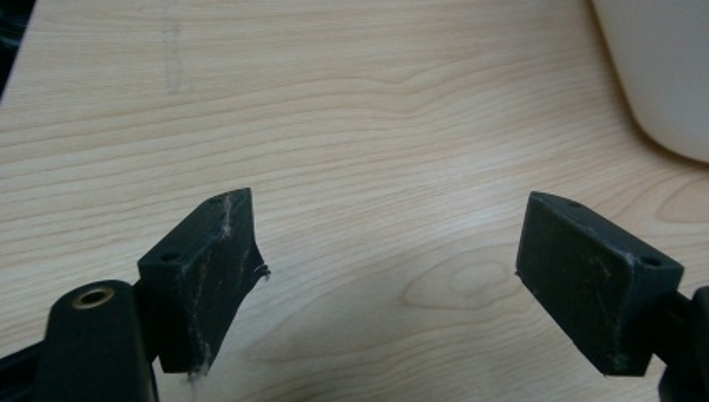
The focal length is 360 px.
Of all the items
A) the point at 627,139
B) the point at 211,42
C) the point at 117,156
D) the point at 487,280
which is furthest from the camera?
the point at 211,42

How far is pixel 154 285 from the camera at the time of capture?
0.212 feet

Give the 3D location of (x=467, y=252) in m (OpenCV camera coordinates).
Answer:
(0.046, 0.020, 0.147)

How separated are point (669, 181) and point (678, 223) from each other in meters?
0.026

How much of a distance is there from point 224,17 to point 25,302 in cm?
19.5

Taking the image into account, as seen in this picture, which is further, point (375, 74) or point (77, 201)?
point (375, 74)

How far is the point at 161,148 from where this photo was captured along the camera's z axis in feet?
0.558

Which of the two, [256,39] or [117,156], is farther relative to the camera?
[256,39]

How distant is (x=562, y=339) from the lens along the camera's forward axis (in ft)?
0.423

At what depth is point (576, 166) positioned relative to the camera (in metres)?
0.178

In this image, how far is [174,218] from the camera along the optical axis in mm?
149

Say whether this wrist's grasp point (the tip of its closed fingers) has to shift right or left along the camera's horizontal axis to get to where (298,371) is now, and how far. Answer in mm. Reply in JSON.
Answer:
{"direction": "left", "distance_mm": 28}

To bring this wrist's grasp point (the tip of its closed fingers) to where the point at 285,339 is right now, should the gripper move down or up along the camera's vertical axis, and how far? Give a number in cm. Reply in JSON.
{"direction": "down", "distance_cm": 3.9}

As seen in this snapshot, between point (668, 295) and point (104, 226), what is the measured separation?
0.579ft

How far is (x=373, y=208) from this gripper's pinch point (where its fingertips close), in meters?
0.044

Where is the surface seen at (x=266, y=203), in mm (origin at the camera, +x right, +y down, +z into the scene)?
(-38, 1, 155)

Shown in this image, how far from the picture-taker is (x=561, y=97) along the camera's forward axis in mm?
209

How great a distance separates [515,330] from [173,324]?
0.114 m

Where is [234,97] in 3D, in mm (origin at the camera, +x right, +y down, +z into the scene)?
(-64, -55, 193)

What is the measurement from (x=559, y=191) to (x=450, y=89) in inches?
3.22

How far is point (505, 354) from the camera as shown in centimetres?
12.5

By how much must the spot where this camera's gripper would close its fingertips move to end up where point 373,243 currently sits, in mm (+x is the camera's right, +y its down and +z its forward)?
(-2, 10, 34)

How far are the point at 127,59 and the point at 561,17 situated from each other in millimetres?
293

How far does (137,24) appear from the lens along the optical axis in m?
0.229

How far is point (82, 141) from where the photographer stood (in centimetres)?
17.0

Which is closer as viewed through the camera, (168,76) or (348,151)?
(348,151)

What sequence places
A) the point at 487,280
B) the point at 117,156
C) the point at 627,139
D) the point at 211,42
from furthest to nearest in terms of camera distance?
the point at 211,42 > the point at 627,139 > the point at 117,156 > the point at 487,280
